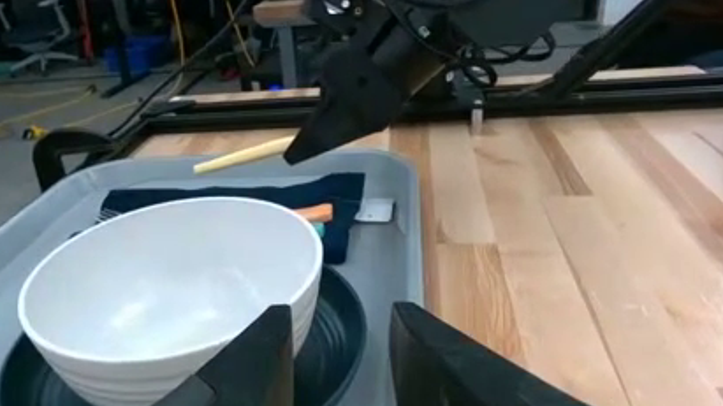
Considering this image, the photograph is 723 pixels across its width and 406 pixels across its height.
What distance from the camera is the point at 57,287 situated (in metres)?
0.275

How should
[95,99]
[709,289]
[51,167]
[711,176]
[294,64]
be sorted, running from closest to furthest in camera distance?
[709,289], [711,176], [51,167], [294,64], [95,99]

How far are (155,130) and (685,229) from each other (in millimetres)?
590

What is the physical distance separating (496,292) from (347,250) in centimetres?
11.4

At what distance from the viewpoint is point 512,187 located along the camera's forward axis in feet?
1.724

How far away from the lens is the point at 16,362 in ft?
0.922

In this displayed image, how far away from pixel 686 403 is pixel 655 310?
78 mm

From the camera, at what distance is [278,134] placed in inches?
27.64

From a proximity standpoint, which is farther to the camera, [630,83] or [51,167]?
[630,83]

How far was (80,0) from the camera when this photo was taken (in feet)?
14.289

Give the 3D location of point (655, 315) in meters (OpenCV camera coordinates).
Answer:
(0.172, 0.067, 0.356)

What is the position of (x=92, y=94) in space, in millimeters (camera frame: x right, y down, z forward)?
(-2008, -817, 4079)

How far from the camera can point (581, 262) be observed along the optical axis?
0.411 meters

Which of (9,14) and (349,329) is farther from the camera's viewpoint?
(9,14)

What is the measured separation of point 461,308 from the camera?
1.208 ft

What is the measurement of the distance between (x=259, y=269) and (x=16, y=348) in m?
0.140

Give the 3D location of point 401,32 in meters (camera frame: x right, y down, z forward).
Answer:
(0.026, -0.116, 0.401)

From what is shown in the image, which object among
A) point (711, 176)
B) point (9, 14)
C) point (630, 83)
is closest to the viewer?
point (711, 176)

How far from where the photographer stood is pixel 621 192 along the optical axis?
50.7cm

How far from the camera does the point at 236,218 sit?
0.334 m

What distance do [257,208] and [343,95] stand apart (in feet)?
0.311

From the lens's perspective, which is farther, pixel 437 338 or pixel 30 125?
pixel 30 125

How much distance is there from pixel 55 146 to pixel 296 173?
11.59 inches
